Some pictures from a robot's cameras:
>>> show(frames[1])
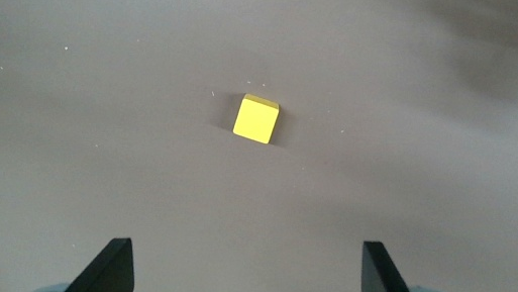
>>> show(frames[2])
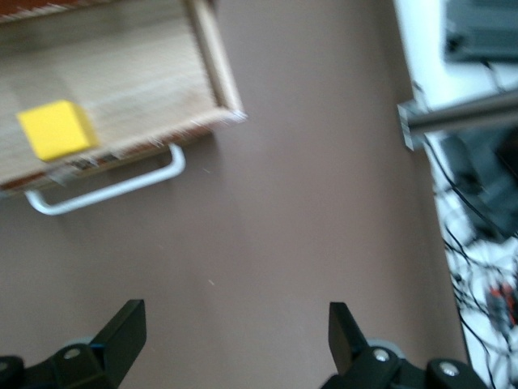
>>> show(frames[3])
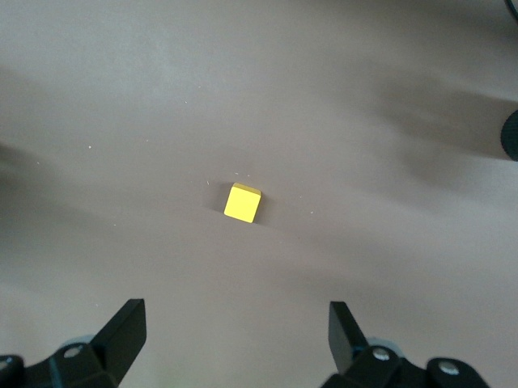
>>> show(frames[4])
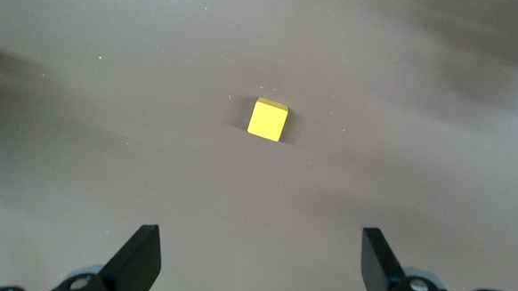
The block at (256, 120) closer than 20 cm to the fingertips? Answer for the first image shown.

No.

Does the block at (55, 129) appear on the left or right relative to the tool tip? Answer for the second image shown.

left

